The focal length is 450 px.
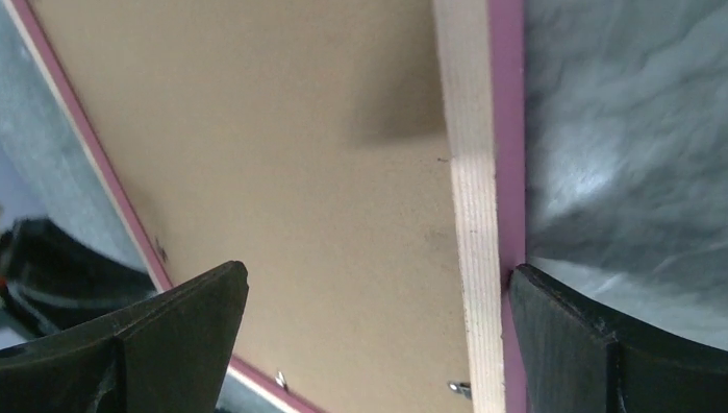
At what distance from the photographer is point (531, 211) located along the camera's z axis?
0.146m

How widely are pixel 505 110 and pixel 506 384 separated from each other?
105 mm

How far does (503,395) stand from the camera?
0.169 m

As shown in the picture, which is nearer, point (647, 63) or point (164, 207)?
point (647, 63)

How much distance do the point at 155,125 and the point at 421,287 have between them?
197mm

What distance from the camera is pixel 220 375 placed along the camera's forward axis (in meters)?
0.129

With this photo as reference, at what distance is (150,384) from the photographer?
94 millimetres

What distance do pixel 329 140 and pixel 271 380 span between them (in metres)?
0.268

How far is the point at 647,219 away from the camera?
0.401ft

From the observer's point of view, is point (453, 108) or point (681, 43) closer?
point (681, 43)

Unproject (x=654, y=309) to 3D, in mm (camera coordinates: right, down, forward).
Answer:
(90, 32, 133)

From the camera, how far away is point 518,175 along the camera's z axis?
136mm

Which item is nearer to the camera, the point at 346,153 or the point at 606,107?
the point at 606,107

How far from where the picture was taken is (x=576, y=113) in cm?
12.2

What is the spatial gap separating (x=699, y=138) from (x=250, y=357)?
36.2 centimetres

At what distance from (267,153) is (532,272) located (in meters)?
0.142

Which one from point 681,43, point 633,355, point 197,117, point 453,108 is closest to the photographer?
point 633,355

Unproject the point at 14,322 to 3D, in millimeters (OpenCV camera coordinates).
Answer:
(-269, 90, 362)

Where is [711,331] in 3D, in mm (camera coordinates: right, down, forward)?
(103, 37, 125)

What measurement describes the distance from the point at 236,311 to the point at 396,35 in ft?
0.329

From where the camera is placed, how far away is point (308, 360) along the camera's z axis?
0.311 meters

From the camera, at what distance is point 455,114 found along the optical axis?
13.1 centimetres

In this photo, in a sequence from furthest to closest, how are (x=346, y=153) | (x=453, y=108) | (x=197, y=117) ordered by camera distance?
(x=197, y=117) > (x=346, y=153) > (x=453, y=108)
